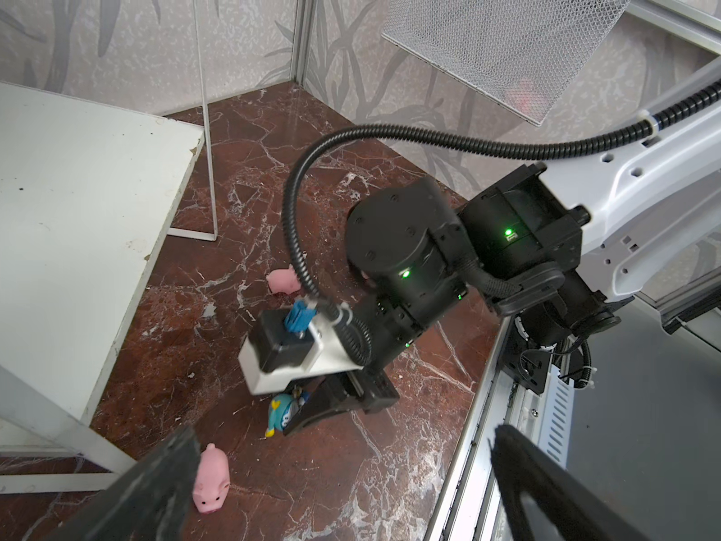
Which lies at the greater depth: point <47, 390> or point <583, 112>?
point <583, 112>
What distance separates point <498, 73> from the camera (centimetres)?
56.6 centimetres
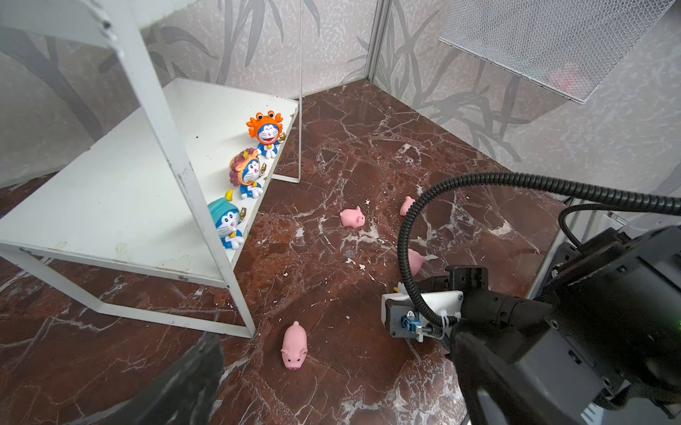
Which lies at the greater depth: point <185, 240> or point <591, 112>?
point <591, 112>
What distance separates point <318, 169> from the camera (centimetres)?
54.1 centimetres
